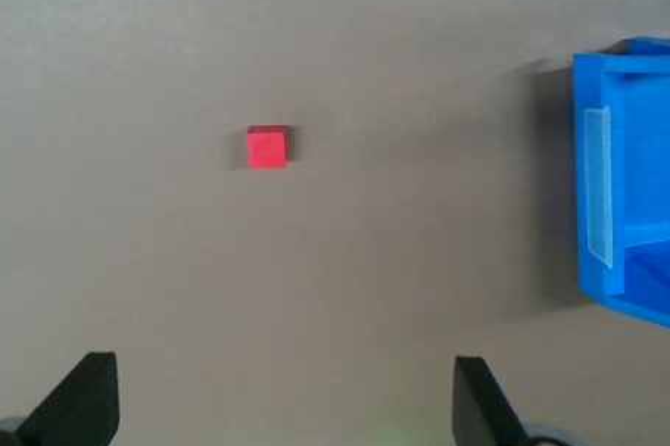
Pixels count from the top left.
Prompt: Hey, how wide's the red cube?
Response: 3 cm

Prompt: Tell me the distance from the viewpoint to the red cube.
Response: 53 cm

